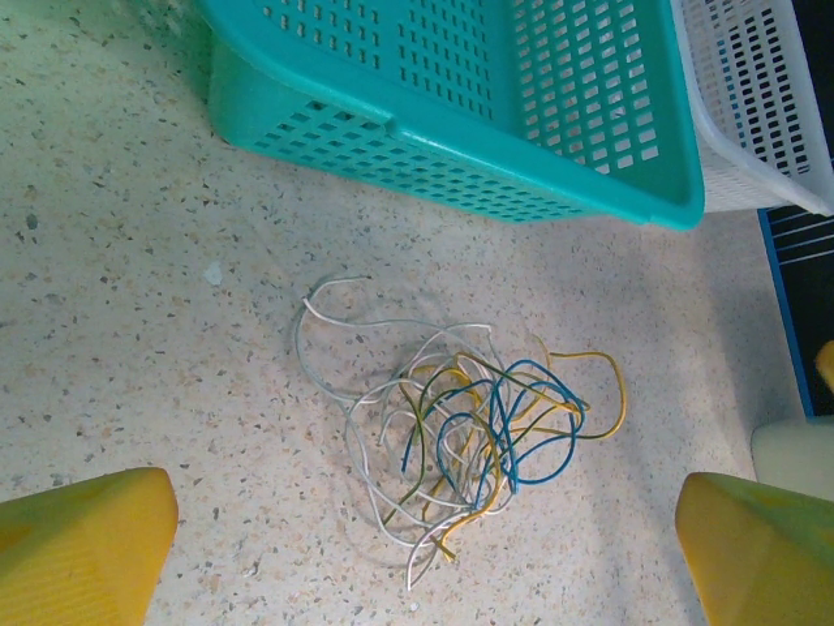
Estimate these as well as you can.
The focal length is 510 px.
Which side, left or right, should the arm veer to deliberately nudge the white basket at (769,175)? right
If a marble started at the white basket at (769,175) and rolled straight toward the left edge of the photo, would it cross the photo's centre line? yes
